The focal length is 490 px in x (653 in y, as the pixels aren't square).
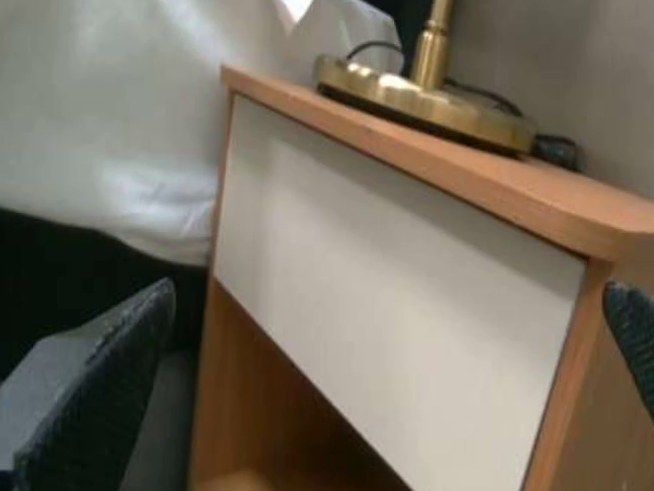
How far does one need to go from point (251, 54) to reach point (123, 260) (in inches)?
8.24

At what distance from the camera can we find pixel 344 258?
14.80 inches

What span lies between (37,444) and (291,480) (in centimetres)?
60.4

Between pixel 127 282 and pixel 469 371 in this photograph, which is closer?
pixel 469 371

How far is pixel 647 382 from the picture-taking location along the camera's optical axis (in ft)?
0.33

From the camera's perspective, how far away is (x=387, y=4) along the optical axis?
0.66 meters

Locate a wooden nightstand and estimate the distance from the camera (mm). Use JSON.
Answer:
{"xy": [426, 325], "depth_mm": 312}

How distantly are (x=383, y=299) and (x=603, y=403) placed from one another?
14.4cm

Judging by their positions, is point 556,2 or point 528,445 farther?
point 556,2

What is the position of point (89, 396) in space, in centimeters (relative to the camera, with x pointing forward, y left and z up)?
(8.3, 4.0, -1.9)

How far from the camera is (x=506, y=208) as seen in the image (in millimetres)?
252

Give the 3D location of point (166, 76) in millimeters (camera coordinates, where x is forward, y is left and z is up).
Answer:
(486, 155, 121)

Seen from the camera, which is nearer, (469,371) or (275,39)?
(469,371)

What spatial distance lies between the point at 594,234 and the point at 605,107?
351 mm

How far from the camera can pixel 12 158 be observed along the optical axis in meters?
0.42

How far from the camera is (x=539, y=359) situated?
0.822 ft

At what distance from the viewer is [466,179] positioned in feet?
0.89

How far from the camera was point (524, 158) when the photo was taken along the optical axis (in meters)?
0.48
